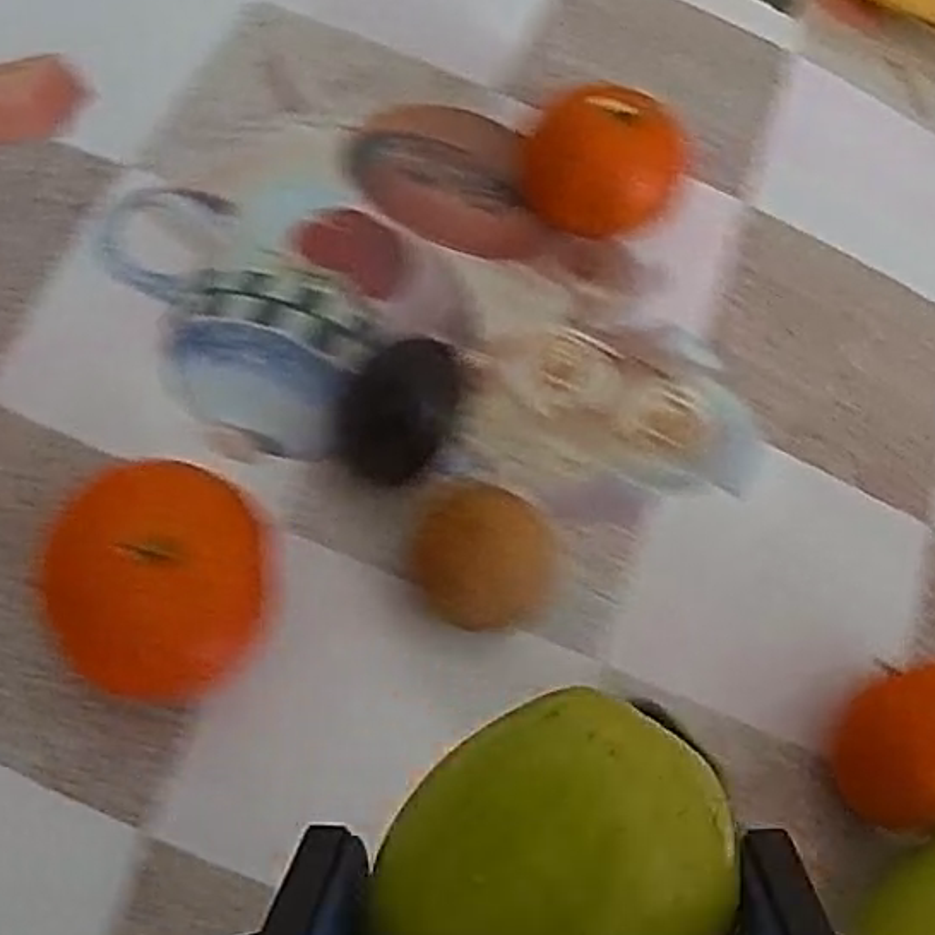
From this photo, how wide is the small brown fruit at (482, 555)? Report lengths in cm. 2.5
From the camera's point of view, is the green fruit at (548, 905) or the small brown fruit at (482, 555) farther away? small brown fruit
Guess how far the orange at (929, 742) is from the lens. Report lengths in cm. 17.9
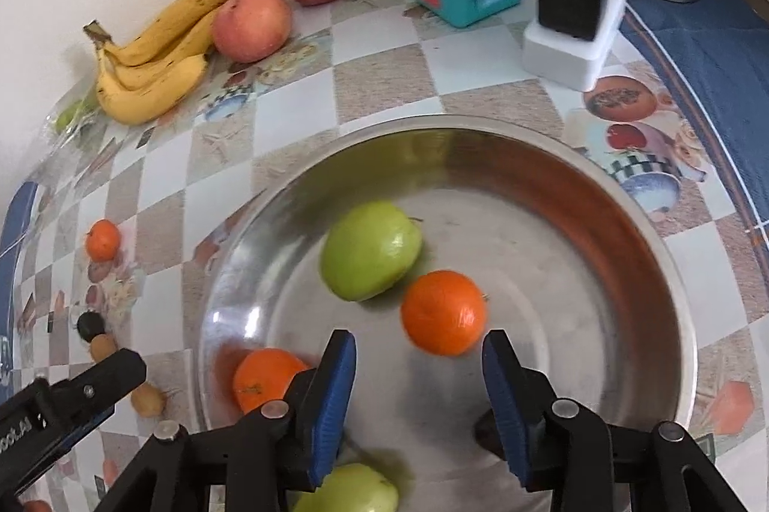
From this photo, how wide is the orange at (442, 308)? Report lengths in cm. 3.4
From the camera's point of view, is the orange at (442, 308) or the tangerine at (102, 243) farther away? tangerine
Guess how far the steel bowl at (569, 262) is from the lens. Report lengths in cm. 16.4
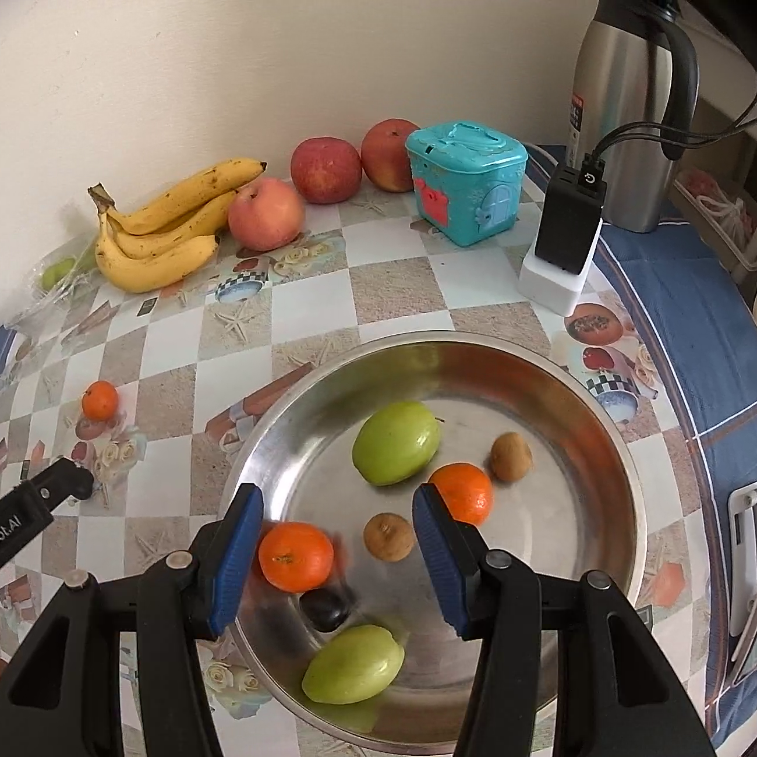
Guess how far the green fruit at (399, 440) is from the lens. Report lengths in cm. 17.5
